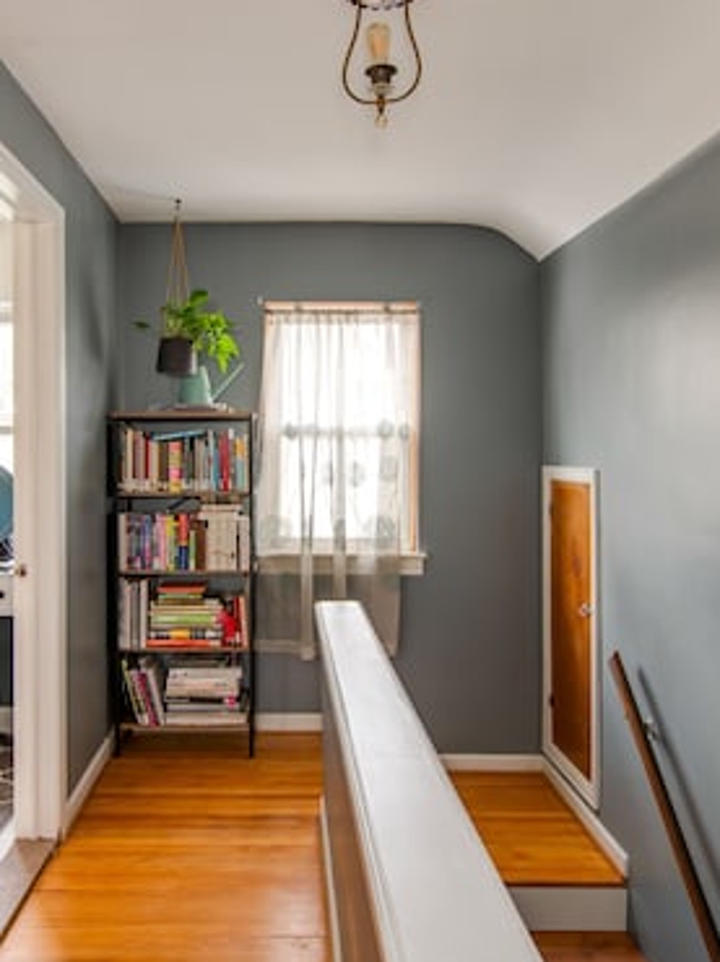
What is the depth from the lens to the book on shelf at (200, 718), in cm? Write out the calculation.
Opposite edges: (165, 718), (245, 720)
True size across the view ≈ 37.5 cm
Size in the image = √((245 - 165)² + (720 - 718)²) = 80 px
Focal length ≈ 870 px
Distance from the camera = focal length · true size / size in the image = 870 · 37.5 / 80 = 407.8 cm
